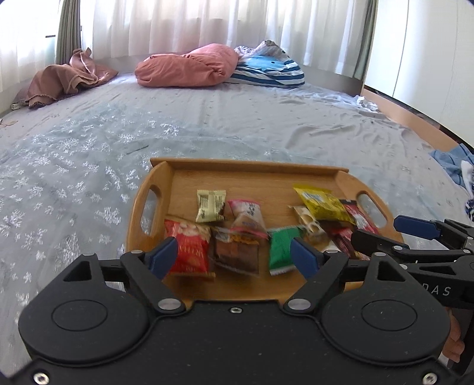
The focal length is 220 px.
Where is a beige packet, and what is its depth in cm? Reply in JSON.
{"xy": [211, 201], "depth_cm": 30.1}
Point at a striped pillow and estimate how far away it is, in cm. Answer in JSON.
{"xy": [267, 71], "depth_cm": 115.3}
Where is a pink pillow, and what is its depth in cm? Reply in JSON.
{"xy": [209, 64], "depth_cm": 94.1}
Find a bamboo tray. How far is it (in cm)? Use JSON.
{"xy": [175, 179], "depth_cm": 34.5}
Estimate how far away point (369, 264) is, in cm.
8.2
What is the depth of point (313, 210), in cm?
28.8
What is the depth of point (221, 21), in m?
1.253
